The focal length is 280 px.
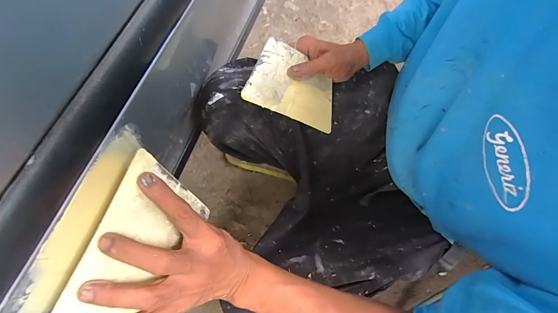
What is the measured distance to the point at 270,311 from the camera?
0.30m

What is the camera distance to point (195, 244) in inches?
9.69

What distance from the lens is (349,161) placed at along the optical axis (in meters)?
0.51

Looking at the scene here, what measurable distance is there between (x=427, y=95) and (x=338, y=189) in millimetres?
234

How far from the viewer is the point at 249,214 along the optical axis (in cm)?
73.0

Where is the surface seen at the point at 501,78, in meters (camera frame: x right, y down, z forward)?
(0.209, -0.074, 0.266)

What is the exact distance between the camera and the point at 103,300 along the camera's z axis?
0.670ft

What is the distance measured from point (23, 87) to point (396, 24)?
636 mm

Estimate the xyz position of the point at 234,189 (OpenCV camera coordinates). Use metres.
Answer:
(-0.118, 0.088, 0.752)

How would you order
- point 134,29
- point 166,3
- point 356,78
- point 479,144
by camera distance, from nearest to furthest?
point 134,29 → point 166,3 → point 479,144 → point 356,78

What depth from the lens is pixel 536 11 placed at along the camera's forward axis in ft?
0.74

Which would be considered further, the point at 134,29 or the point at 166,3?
the point at 166,3

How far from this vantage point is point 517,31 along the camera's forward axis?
243 millimetres

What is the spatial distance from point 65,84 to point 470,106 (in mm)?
675

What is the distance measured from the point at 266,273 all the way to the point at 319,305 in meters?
0.07

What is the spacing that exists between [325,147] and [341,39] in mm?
592

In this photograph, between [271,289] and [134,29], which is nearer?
[134,29]

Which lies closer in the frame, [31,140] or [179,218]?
[179,218]

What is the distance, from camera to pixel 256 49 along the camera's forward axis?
899 mm

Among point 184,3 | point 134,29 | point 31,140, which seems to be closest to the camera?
point 134,29

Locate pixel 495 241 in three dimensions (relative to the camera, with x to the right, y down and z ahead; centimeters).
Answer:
(22.1, 8.7, 28.8)

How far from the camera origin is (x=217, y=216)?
0.73 m

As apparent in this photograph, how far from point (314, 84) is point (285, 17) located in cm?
64.1
